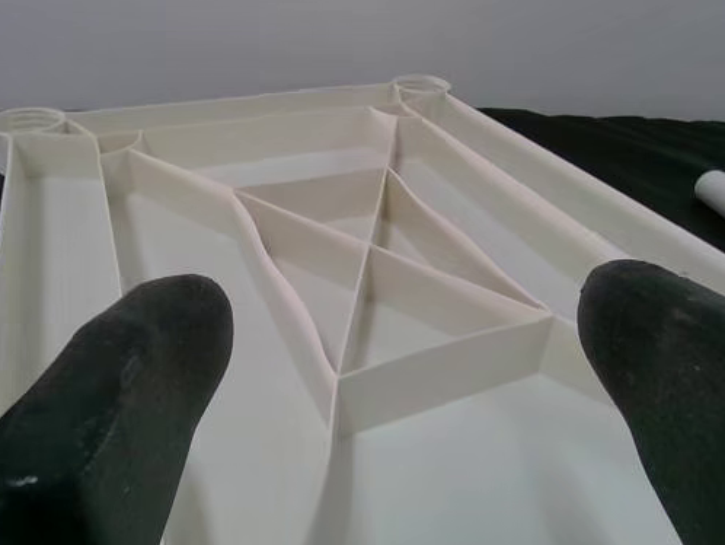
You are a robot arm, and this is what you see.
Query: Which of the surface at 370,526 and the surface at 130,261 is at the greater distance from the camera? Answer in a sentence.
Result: The surface at 130,261 is more distant.
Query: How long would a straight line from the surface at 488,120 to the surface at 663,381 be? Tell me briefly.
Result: roughly 40.6 cm
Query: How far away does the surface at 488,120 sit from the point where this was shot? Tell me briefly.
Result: Roughly 45.7 cm.
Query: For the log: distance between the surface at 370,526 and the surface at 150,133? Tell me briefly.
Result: Somewhere around 31.0 cm.
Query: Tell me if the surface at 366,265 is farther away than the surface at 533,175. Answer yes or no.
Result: No.
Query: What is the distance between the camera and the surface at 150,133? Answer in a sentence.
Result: It's about 40.1 cm away.
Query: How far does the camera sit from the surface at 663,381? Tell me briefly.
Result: 7.9 cm.
